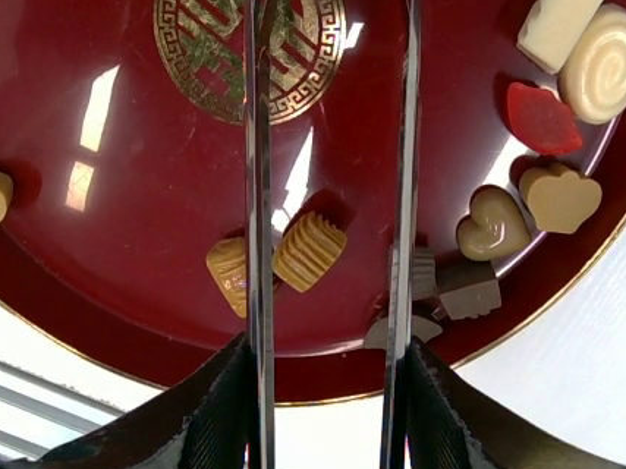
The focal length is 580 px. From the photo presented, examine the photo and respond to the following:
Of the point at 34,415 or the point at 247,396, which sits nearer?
the point at 247,396

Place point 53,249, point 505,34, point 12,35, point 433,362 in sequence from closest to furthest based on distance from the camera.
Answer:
point 433,362
point 505,34
point 12,35
point 53,249

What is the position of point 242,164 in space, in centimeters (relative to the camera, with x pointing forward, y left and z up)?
(23.2, 2.8, 2.7)

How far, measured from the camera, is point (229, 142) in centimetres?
22.9

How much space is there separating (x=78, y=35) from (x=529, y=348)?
223 mm

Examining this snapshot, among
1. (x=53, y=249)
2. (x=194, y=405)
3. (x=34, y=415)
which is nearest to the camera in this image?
(x=194, y=405)

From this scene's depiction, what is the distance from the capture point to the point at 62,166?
241 mm

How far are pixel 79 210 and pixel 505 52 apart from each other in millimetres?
180

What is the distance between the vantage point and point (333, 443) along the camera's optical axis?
0.922ft

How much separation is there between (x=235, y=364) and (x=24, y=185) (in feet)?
0.563

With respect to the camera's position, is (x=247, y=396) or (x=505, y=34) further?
(x=505, y=34)

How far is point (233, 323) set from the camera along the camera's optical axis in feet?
0.849

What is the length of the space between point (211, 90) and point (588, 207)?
5.75 inches

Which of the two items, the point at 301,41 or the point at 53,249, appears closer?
the point at 301,41

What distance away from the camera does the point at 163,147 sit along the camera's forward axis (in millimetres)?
233

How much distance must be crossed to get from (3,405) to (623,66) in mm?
318

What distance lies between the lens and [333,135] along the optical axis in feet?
0.732

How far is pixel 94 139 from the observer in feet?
0.772

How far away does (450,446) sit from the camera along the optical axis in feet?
0.254

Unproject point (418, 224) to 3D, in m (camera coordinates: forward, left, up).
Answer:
(0.231, -0.043, 0.004)

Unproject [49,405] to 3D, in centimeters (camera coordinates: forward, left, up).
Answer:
(29.3, 13.5, -8.8)

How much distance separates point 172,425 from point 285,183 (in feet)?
0.508

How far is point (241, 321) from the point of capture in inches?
10.15
